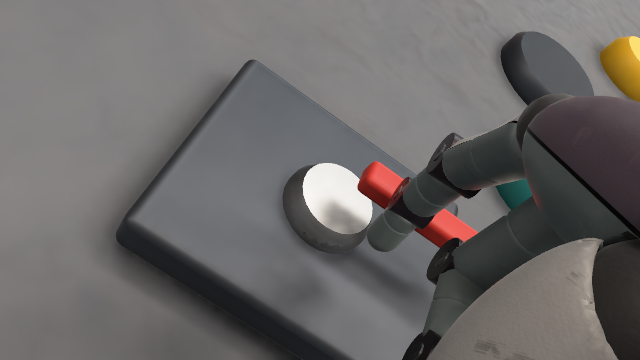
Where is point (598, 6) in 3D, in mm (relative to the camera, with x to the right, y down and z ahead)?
(313, -195, 641)

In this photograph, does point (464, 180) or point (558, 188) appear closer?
point (558, 188)

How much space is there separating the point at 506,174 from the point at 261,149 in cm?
14.0

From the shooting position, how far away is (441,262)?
0.175m

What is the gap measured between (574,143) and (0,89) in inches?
8.95

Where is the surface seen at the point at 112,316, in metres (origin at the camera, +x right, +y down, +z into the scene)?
(-0.078, 0.051, 0.215)

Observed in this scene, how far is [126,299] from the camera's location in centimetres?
22.0

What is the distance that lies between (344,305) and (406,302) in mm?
34

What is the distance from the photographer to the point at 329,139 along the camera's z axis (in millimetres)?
288

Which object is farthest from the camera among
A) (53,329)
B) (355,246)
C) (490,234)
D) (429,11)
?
(429,11)

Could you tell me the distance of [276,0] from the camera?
36.0 cm

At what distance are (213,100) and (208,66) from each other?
2.2cm

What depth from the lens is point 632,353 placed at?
73 millimetres

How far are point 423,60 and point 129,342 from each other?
11.17 inches

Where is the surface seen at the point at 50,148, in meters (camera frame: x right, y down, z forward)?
(-0.111, -0.013, 0.236)

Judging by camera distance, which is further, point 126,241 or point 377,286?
point 377,286

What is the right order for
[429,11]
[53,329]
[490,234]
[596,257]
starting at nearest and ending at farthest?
[596,257] → [490,234] → [53,329] → [429,11]

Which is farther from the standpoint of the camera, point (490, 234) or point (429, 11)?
point (429, 11)

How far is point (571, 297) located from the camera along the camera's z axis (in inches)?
3.03

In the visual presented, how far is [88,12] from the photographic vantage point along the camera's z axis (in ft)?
0.923

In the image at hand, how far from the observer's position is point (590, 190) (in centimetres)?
9.0

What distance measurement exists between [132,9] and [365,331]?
0.200 meters

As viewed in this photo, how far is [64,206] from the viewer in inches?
8.93
